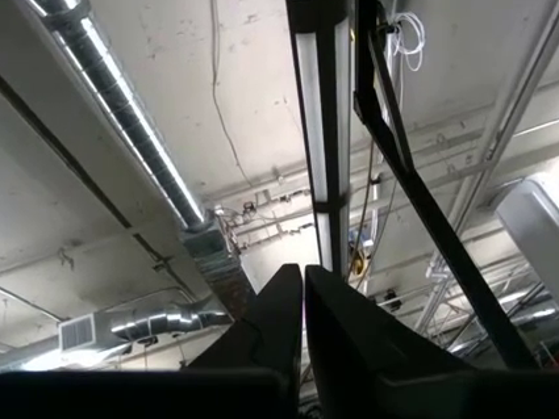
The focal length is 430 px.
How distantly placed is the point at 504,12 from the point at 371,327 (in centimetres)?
296.3

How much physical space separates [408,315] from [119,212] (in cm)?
405.8

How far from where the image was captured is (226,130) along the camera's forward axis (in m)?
2.53

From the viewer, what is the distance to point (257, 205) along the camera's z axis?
10.385ft

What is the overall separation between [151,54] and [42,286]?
2337mm

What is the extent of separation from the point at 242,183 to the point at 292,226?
0.68 meters

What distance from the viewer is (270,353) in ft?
0.21

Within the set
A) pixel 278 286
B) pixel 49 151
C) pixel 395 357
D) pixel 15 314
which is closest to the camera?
pixel 395 357

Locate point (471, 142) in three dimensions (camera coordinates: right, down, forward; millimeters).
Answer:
(1469, -515, 3312)

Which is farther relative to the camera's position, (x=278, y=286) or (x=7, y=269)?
(x=7, y=269)

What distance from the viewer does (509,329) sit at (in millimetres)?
720

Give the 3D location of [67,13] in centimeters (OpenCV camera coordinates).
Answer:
(-71.1, -65.8, 139.3)

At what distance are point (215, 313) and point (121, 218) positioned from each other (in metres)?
1.33

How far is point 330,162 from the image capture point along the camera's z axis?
2.05 m

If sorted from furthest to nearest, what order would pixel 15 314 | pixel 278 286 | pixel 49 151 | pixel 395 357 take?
pixel 15 314 > pixel 49 151 > pixel 278 286 > pixel 395 357

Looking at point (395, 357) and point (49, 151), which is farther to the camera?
point (49, 151)

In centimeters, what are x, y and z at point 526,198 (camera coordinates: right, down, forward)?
(212.7, -9.1, 373.2)

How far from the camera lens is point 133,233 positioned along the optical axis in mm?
3140

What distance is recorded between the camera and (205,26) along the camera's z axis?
1.98m

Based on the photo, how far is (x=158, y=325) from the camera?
3648mm

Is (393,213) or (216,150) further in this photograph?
(393,213)

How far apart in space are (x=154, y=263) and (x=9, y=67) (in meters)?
1.98

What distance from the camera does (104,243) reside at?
3164mm
